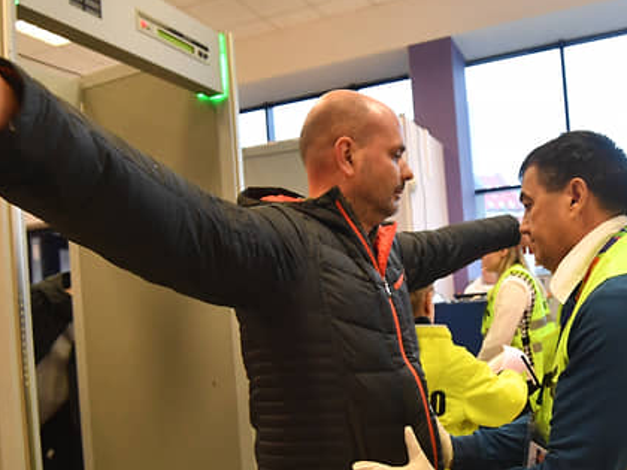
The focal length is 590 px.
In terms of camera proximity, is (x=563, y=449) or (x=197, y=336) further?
(x=197, y=336)

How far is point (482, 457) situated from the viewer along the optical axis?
1.22m

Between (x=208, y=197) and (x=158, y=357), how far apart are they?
1.46 meters

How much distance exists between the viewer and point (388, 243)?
42.8 inches

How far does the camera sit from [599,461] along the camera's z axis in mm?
780

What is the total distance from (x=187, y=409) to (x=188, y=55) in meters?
1.12

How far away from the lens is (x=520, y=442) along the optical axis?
1.25 metres

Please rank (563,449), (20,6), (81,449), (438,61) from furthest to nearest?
(438,61) > (81,449) > (20,6) > (563,449)

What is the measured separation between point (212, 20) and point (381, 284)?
6378 millimetres

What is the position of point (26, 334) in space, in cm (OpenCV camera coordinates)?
(-59, 22, 135)

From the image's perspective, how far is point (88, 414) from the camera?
7.44 feet

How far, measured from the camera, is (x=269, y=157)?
10.8 ft

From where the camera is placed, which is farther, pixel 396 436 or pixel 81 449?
pixel 81 449

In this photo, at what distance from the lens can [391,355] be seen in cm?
96

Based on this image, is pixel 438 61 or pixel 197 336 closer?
pixel 197 336

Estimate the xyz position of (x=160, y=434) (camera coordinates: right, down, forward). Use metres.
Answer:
(-0.52, 0.70, 2.10)

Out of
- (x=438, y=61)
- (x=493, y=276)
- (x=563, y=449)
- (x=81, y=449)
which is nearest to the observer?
(x=563, y=449)

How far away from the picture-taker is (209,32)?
1927 mm

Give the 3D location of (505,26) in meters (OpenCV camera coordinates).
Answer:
(1.97, -2.13, 5.90)

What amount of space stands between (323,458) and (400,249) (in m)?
0.66

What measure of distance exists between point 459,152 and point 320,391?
5.58 m

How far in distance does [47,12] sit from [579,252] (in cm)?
127

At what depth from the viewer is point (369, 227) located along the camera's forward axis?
1.12m
